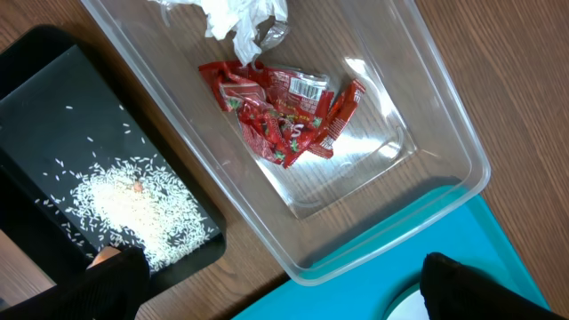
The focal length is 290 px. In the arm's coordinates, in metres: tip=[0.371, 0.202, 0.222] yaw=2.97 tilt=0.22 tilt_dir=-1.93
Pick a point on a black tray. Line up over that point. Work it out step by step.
Black tray: pixel (52, 80)
Where the gripper would land: (275, 146)
Gap right in the picture ~ -0.228 m
Gap up in the picture ~ 0.064 m
Picture right, in the arm's axes = (cos(yaw), sin(yaw)) = (cos(2.97), sin(2.97)) = (-0.985, 0.171)
Picture up, in the arm's axes = (-sin(yaw), cos(yaw)) = (-0.171, -0.985)
Move = gap right * picture right + gap up * picture up = -0.228 * (-0.985, 0.171) + 0.064 * (-0.171, -0.985) = (0.214, -0.102) m
Target = tip + move = (0.371, 0.202) + (0.214, -0.102) = (0.585, 0.100) m
Length of the move = sqrt(0.214**2 + (-0.102)**2) = 0.237 m
Lined up before moving (within 0.02 m)? 0.237 >= 0.02, so no
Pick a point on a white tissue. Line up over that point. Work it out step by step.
White tissue: pixel (234, 14)
Where the gripper would land: (275, 146)
Gap right in the picture ~ -0.034 m
Gap up in the picture ~ 0.116 m
Picture right, in the arm's axes = (cos(yaw), sin(yaw)) = (cos(2.97), sin(2.97)) = (-0.985, 0.171)
Picture up, in the arm's axes = (-sin(yaw), cos(yaw)) = (-0.171, -0.985)
Move = gap right * picture right + gap up * picture up = -0.034 * (-0.985, 0.171) + 0.116 * (-0.171, -0.985) = (0.014, -0.120) m
Target = tip + move = (0.371, 0.202) + (0.014, -0.120) = (0.385, 0.082) m
Length of the move = sqrt(0.014**2 + (-0.120)**2) = 0.121 m
Lined up before moving (within 0.02 m)? 0.121 >= 0.02, so no
